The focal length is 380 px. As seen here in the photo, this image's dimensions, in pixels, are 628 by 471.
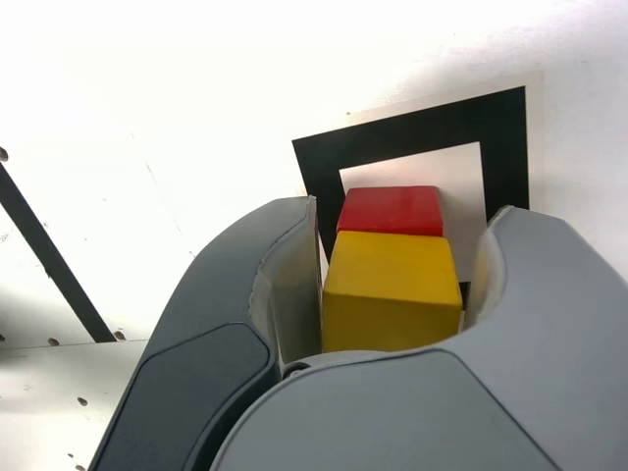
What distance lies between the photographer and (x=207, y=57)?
0.167 meters

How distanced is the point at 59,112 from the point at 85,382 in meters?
0.220

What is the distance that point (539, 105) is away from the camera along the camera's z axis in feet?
0.493

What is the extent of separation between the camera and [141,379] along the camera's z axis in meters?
0.066

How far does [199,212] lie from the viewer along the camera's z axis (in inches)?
8.11

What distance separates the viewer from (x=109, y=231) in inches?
8.87

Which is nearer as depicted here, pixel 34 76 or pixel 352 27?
pixel 352 27

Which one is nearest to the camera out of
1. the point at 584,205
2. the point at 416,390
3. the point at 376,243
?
the point at 416,390

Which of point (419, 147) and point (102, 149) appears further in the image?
point (102, 149)

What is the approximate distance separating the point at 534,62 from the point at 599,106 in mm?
31

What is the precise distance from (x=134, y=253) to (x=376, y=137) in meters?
0.157

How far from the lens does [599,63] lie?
140 millimetres

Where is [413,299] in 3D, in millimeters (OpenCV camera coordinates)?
(30, 19, 114)

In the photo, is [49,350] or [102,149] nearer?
[102,149]

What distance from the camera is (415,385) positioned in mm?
57

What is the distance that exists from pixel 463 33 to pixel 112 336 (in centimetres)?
28.0

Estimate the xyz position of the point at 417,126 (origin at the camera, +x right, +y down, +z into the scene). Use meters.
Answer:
(0.045, -0.047, 0.163)

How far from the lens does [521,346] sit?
61 mm

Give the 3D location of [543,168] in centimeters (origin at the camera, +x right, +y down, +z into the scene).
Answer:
(9.8, -2.9, 16.1)

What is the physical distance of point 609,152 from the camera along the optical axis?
0.502 feet

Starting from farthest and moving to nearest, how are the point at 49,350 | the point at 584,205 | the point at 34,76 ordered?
the point at 49,350, the point at 34,76, the point at 584,205

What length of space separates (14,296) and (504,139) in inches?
12.86

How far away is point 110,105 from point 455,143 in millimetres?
165
